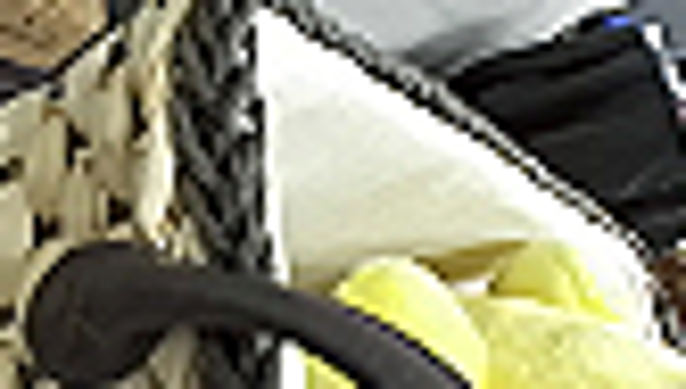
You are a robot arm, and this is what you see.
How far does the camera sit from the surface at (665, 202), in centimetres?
143.8
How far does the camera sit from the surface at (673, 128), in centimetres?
145.7
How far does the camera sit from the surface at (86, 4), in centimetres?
107.8
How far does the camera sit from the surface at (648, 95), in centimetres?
150.4
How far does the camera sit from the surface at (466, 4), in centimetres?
183.9
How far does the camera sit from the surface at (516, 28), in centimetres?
196.3
